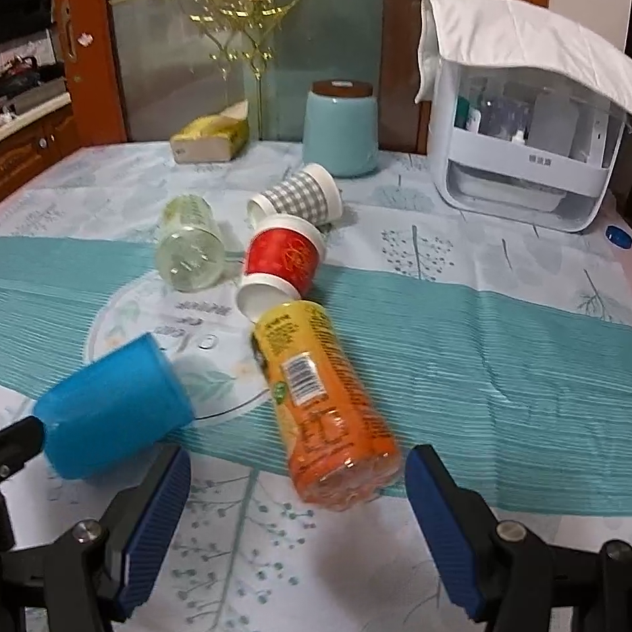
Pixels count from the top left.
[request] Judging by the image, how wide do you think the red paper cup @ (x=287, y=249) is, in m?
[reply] 0.059
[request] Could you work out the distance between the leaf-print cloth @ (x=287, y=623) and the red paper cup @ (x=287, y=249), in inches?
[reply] 10.5
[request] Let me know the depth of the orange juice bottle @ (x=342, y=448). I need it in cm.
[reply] 19.6
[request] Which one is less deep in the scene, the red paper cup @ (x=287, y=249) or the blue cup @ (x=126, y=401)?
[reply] blue cup
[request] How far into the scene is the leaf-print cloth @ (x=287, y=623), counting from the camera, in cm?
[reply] 18.4
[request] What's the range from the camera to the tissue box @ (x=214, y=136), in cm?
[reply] 56.3
